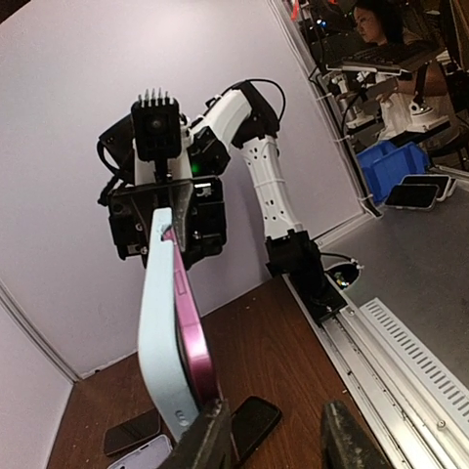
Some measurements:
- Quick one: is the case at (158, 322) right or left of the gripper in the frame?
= left
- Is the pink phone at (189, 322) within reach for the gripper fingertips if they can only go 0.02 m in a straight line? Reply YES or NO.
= NO.
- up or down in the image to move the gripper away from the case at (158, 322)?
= down
